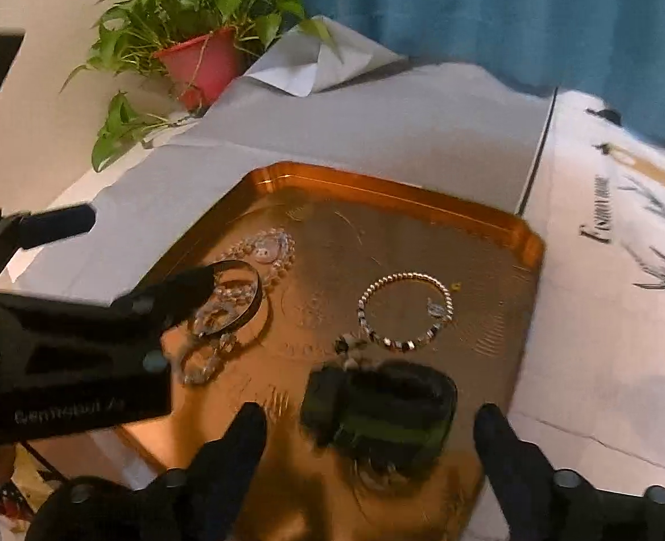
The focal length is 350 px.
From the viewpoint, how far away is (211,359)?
0.635 ft

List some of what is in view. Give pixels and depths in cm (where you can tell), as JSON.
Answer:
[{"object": "white printed cloth", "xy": [623, 384], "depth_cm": 13.7}, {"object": "thin beaded bracelet", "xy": [405, 311]}]

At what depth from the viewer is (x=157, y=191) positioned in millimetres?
363

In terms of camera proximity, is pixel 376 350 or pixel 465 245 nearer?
pixel 376 350

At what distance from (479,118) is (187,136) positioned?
40.6 cm

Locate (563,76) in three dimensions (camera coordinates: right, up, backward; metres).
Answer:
(0.344, 0.321, -0.398)

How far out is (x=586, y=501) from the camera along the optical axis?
0.050m

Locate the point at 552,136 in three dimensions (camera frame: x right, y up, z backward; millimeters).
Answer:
(258, 172, -342)

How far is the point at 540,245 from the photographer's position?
200 millimetres

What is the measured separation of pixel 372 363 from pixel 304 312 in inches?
2.10

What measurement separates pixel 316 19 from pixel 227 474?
55.6 cm

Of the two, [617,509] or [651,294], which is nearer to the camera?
[617,509]

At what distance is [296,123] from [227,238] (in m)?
0.223

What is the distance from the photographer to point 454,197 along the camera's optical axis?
0.794 ft

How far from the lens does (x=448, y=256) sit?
223 mm

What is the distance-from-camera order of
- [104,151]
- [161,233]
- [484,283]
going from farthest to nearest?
[104,151] → [161,233] → [484,283]

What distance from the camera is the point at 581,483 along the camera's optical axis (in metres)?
0.057

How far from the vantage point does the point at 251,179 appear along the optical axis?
0.303 m
